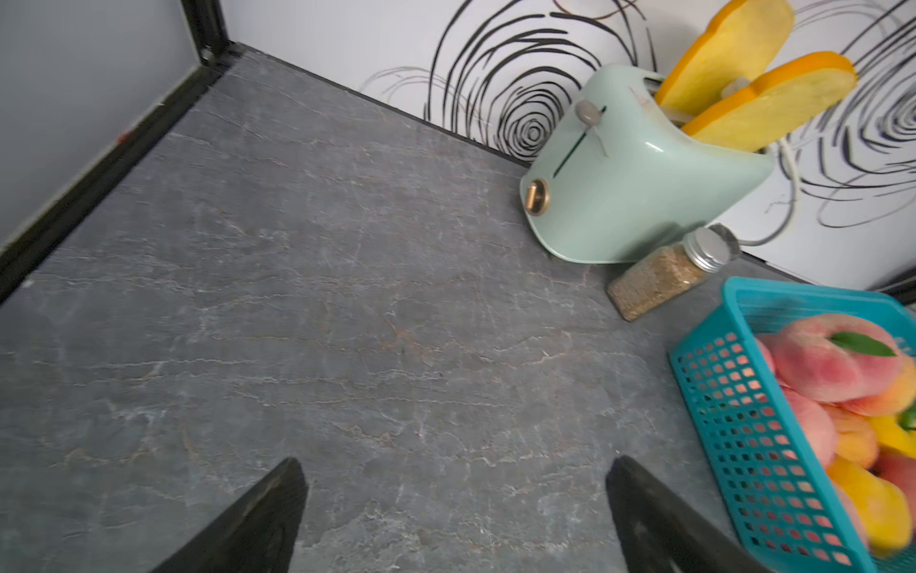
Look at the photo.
The forward distance from the fingertips along the gripper's pointing direction to the pink peach at (x=828, y=373) is seventeen centimetres.
The side offset from the fingertips to the pink peach at (x=828, y=373) works out to thirty-five centimetres to the right.
Using the gripper's own axes, the move from the fingertips to the teal basket at (x=793, y=526) is twenty-seven centimetres to the right, eighteen centimetres down and nine centimetres forward.
